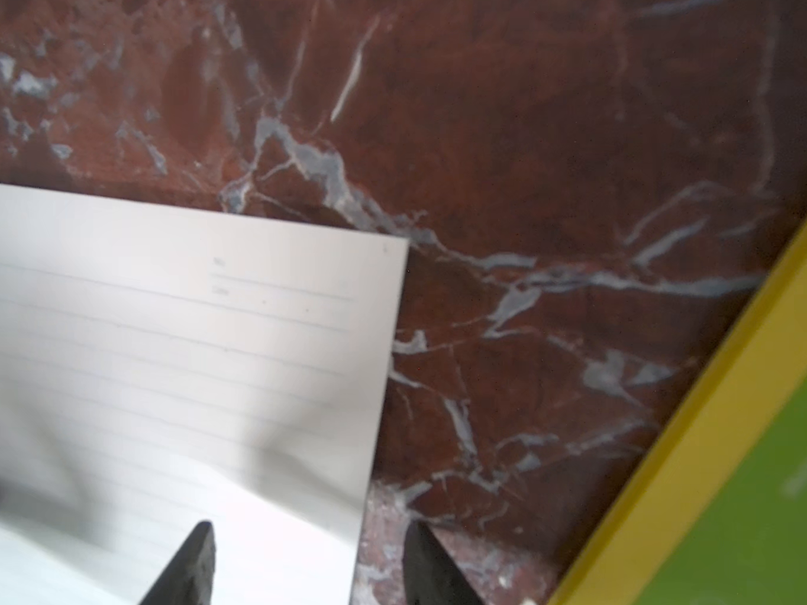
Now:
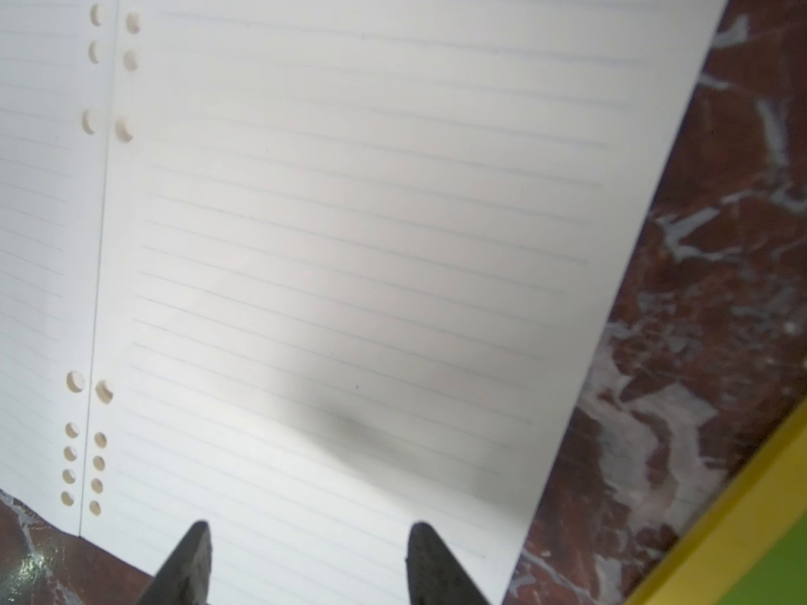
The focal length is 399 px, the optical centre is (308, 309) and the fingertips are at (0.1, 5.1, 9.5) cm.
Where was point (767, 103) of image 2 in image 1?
[452, 402]
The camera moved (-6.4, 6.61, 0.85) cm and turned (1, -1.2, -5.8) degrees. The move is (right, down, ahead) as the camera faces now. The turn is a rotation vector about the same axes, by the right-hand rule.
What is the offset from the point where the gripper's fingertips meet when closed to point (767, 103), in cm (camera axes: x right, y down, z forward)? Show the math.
Same point in image 1: (452, 402)
Lens distortion: small
Corrected for the turn = (452, 402) rotated by (-1, 1.2, 5.8) degrees = (452, 425)
Shift in y = 425 - 103 = 322 px
Pixels from centre = 425 - 309 = 116 px
Depth = (focal length * move down - pixels from centre * move ahead) / shift = (399 * 6.61 - 116 * 0.85) / 322 = (2637.39 - 98.6) / 322 = 2538.79 / 322 = 7.9 cm
Right of the camera ≈ 9.1 cm
Down from the camera ≈ -3.8 cm
From the fingertips = (right, down, depth) - fingertips = (9.1, -3.8, 7.9) - (0.1, 5.1, 9.5) = (9.0, -8.9, -1.6) cm
Would the fingertips close on that exact spot? no
